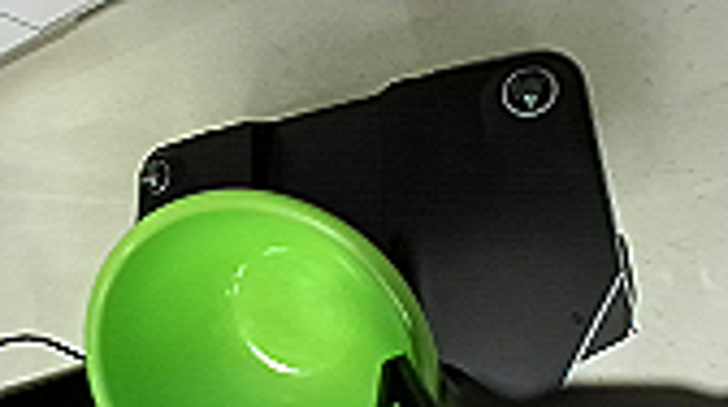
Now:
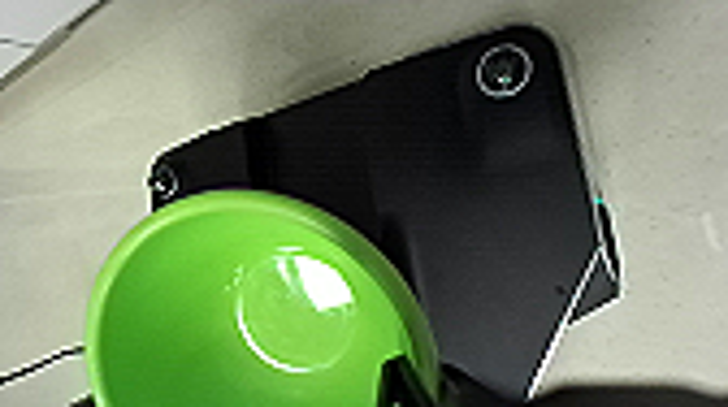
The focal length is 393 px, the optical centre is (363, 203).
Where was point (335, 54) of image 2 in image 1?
[347, 69]
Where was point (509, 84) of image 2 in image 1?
[535, 102]
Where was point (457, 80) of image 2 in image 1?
[482, 94]
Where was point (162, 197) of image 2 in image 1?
[153, 192]
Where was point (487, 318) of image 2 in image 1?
[497, 341]
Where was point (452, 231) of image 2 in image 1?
[466, 247]
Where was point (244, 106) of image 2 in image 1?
[247, 108]
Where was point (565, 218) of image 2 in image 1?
[585, 241]
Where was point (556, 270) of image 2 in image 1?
[574, 295]
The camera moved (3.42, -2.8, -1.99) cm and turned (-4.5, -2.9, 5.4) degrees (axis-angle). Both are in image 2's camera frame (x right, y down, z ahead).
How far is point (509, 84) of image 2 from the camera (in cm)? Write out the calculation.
In image 1: (535, 102)
Lens distortion: small
With the camera's turn undone = (535, 102) rotated by (4.5, 2.9, -5.4) degrees = (552, 48)
Shift in x = 552 - 509 = 43 px
Pixels from centre = 552 - 363 = 189 px
Depth = (focal length * move right - pixels from centre * move ahead) / shift = (393 * 3.42 - 189 * (-1.99)) / 43 = (1344.06 - (-376.11)) / 43 = 1720.17 / 43 = 40.0 cm
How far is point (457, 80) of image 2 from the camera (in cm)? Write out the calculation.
In image 1: (482, 94)
Lens distortion: small
With the camera's turn undone = (482, 94) rotated by (4.5, 2.9, -5.4) degrees = (495, 46)
Shift in x = 495 - 457 = 38 px
Pixels from centre = 495 - 363 = 132 px
Depth = (focal length * move right - pixels from centre * move ahead) / shift = (393 * 3.42 - 132 * (-1.99)) / 38 = (1344.06 - (-262.68)) / 38 = 1606.74 / 38 = 42.3 cm
